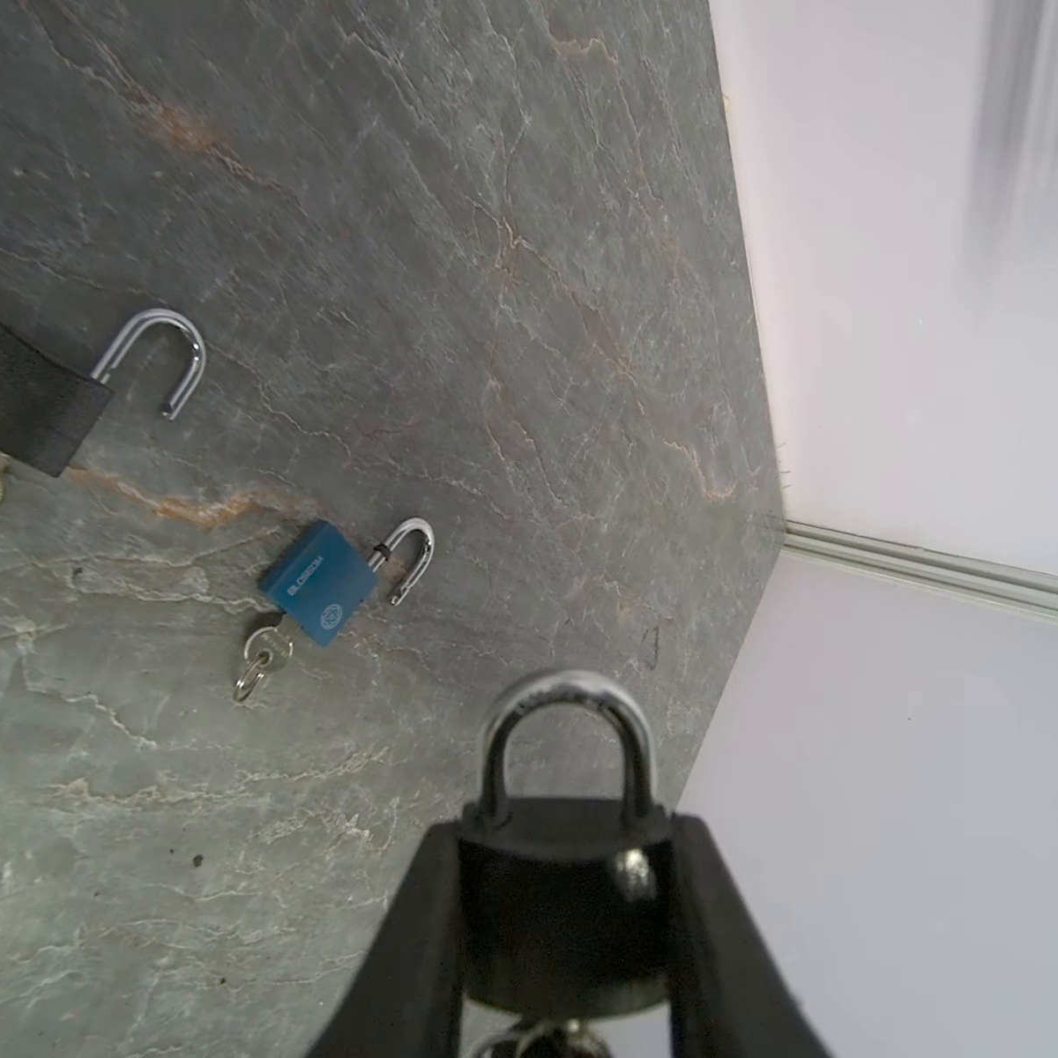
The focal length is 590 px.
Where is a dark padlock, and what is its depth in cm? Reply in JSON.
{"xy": [562, 861], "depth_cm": 8.0}
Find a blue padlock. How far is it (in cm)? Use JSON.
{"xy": [321, 578], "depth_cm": 23.6}
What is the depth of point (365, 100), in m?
0.228
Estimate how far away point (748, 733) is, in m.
0.726
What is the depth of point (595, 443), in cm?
39.8
